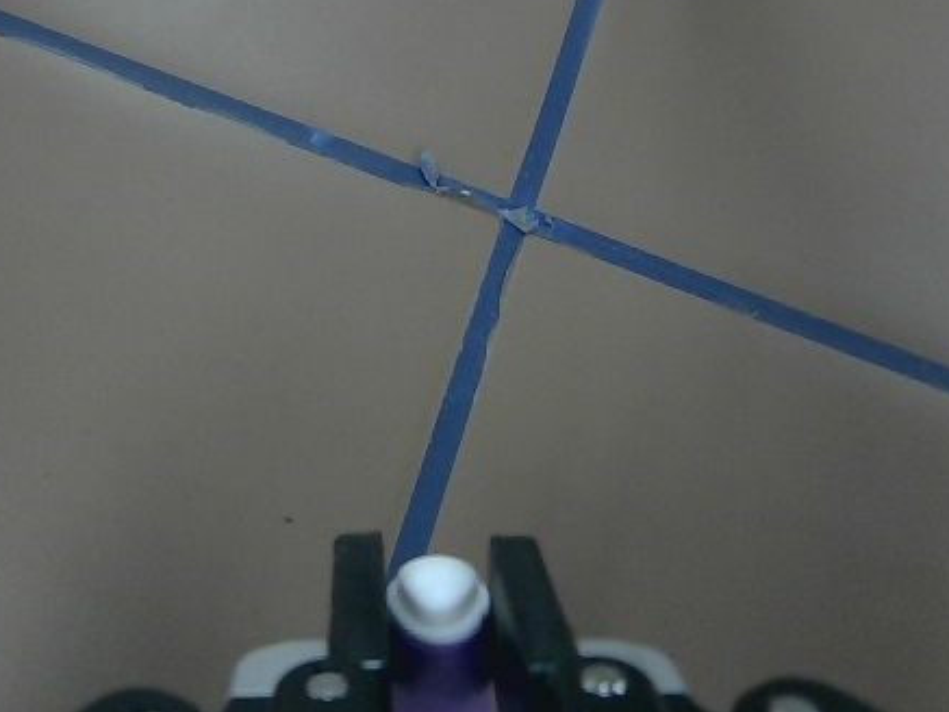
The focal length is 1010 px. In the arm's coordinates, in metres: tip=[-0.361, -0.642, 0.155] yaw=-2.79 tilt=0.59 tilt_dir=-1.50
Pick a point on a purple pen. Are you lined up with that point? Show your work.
Purple pen: pixel (435, 595)
Spot straight below the gripper: (435, 597)
Error right in the picture ~ -0.004 m
Error up in the picture ~ -0.002 m
Picture right, in the arm's axes = (cos(yaw), sin(yaw)) = (cos(-2.79), sin(-2.79)) = (-0.939, -0.344)
Picture up, in the arm's axes = (-sin(yaw), cos(yaw)) = (0.344, -0.939)
Move = error right * picture right + error up * picture up = -0.004 * (-0.939, -0.344) + (-0.002) * (0.344, -0.939) = (0.003, 0.003) m
Target = tip + move = (-0.361, -0.642) + (0.003, 0.003) = (-0.358, -0.639) m
Distance to move = sqrt(0.003**2 + 0.003**2) = 0.004 m
Lined up (within 0.02 m)? 0.004 < 0.02, so yes
